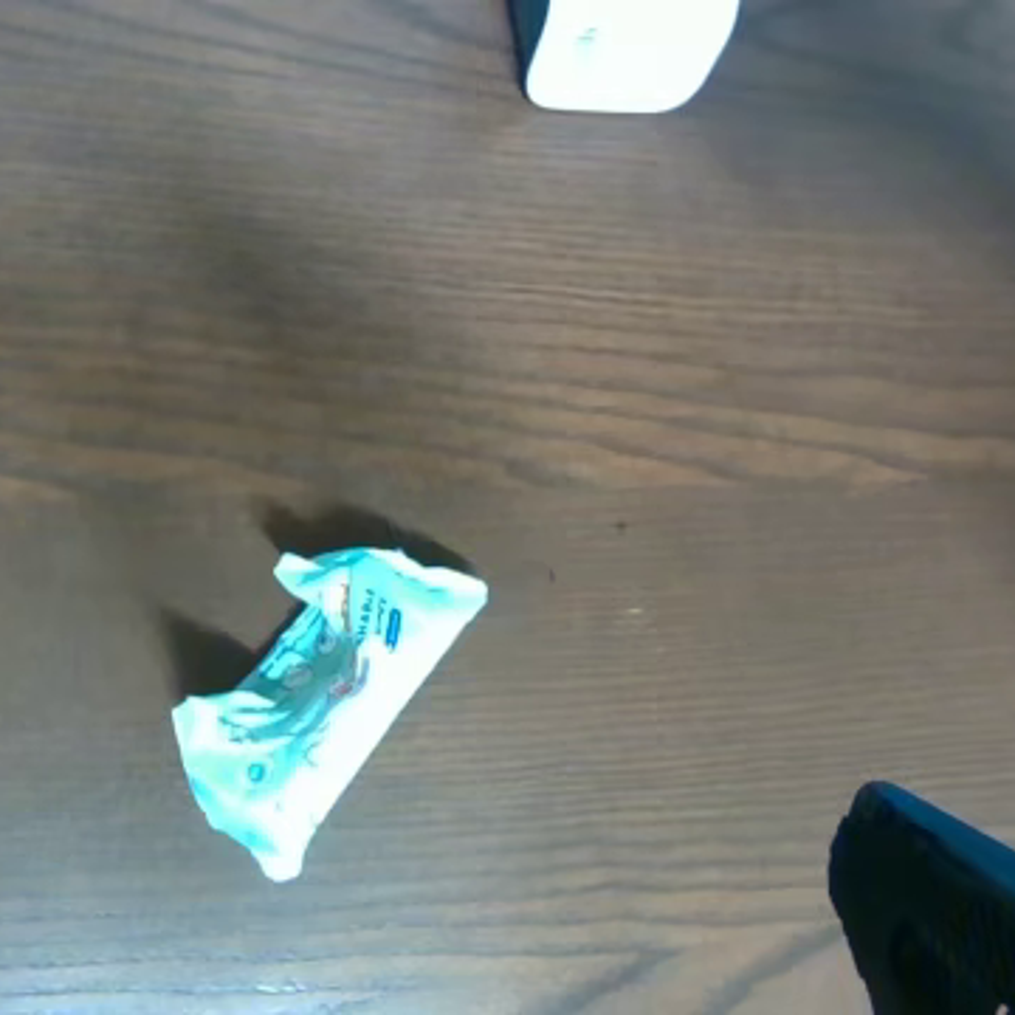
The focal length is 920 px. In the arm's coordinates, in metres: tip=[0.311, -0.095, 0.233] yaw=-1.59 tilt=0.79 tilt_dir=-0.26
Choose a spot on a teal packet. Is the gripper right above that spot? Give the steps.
Teal packet: at (277, 737)
Spot straight below the gripper: (236, 804)
Offset right in the image ~ 0.012 m
Offset up in the image ~ 0.020 m
Image right, in the arm's axes = (cos(yaw), sin(yaw)) = (cos(-1.59), sin(-1.59)) = (-0.019, -1.000)
Image up, in the arm's axes = (-sin(yaw), cos(yaw)) = (1.000, -0.019)
Move = offset right * image right + offset up * image up = 0.012 * (-0.019, -1.000) + 0.020 * (1.000, -0.019) = (0.020, -0.012) m
Goal = tip + move = (0.311, -0.095) + (0.020, -0.012) = (0.331, -0.107) m
Length of the move = sqrt(0.020**2 + (-0.012)**2) = 0.023 m
Lined up (within 0.02 m)? 0.023 >= 0.02, so no
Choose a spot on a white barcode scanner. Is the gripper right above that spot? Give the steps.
White barcode scanner: at (616, 54)
Spot straight below the gripper: (236, 804)
Offset right in the image ~ 0.146 m
Offset up in the image ~ 0.317 m
Image right, in the arm's axes = (cos(yaw), sin(yaw)) = (cos(-1.59), sin(-1.59)) = (-0.019, -1.000)
Image up, in the arm's axes = (-sin(yaw), cos(yaw)) = (1.000, -0.019)
Move = offset right * image right + offset up * image up = 0.146 * (-0.019, -1.000) + 0.317 * (1.000, -0.019) = (0.314, -0.152) m
Goal = tip + move = (0.311, -0.095) + (0.314, -0.152) = (0.625, -0.247) m
Length of the move = sqrt(0.314**2 + (-0.152)**2) = 0.349 m
Lined up (within 0.02 m)? 0.349 >= 0.02, so no
